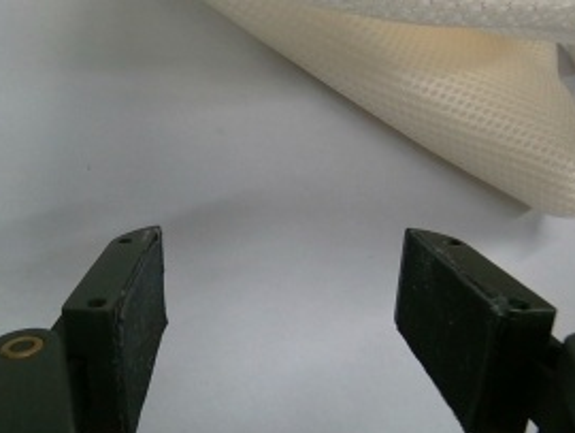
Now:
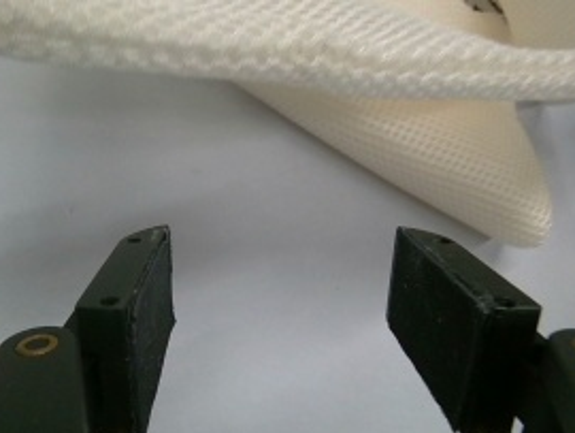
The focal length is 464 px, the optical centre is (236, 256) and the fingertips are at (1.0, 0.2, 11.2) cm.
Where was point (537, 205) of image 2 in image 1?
out of view
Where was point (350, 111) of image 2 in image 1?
[382, 68]
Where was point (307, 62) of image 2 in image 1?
out of view
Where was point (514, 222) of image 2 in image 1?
[559, 189]
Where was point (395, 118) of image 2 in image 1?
[431, 75]
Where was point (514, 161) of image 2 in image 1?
[561, 122]
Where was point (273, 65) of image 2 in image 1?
out of view
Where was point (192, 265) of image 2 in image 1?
[204, 240]
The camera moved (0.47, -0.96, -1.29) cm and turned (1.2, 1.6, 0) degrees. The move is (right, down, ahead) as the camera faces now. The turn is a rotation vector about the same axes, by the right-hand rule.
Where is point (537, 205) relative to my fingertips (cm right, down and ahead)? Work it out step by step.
In image 1: out of view, so can't triangulate
Depth by eye ≈ 22.3 cm
Right of the camera = (x - centre x) × depth / focal length = (537 - 236) × 22.3 / 464 = 14.5 cm
Down from the camera = (y - centre y) × depth / focal length = (205 - 256) × 22.3 / 464 = -2.5 cm
From the fingertips = (right, down, depth) - fingertips = (14.5, -2.5, 22.3) - (1.0, 0.2, 11.2) = (13.5, -2.7, 11.1) cm
Between the fingers? no
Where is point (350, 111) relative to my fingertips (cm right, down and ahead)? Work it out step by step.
In image 1: (382, 68)
Lens distortion: small
Corrected for the turn = (382, 68) rotated by (-1.2, -1.6, 0) degrees = (367, 81)
Shift in y = 81 - 111 = -30 px
Pixels from centre = 81 - 256 = -175 px
Depth = (focal length × move down - pixels from centre × move ahead) / shift = (464 × (-0.96) - (-175) × (-1.29)) / (-30) = (-445.44 - 225.75) / (-30) = -671.19 / (-30) = 22.4 cm
Right of the camera = (x - centre x) × depth / focal length = (350 - 236) × 22.4 / 464 = 5.5 cm
Down from the camera = (y - centre y) × depth / focal length = (111 - 256) × 22.4 / 464 = -7.0 cm
From the fingertips = (right, down, depth) - fingertips = (5.5, -7.0, 22.4) - (1.0, 0.2, 11.2) = (4.5, -7.2, 11.2) cm
Between the fingers? no
